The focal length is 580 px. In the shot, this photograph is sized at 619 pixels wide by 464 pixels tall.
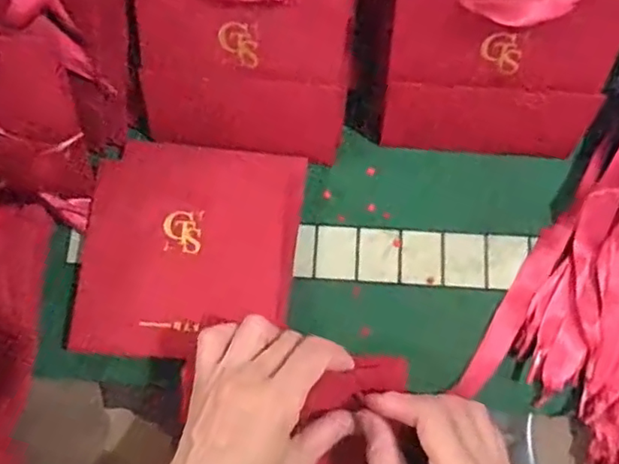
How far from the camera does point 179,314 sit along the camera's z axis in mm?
397

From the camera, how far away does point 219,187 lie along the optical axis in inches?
16.46

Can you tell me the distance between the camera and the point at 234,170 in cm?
42.1

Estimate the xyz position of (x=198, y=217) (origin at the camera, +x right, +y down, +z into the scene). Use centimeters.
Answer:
(-7.9, -1.0, 41.2)

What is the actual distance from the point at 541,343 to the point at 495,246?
0.243ft

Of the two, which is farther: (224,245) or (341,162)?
(341,162)

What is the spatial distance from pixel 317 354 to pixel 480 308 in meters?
0.143

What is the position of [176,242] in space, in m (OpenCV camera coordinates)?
(-0.094, 0.008, 0.408)

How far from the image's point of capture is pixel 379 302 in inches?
16.33

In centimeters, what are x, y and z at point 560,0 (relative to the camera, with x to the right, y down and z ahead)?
(14.6, -13.5, 34.0)

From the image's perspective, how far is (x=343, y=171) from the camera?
17.69 inches

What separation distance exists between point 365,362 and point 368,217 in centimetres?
11.7

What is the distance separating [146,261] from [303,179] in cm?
12.8

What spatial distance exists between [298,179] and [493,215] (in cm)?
14.6

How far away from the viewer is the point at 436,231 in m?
0.428

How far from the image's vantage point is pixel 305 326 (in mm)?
409

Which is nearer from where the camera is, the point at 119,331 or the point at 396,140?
the point at 119,331

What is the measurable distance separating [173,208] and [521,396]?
0.275m

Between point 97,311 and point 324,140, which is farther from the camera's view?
point 324,140

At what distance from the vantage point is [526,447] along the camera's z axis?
1.291 ft

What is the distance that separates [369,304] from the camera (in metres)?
0.415
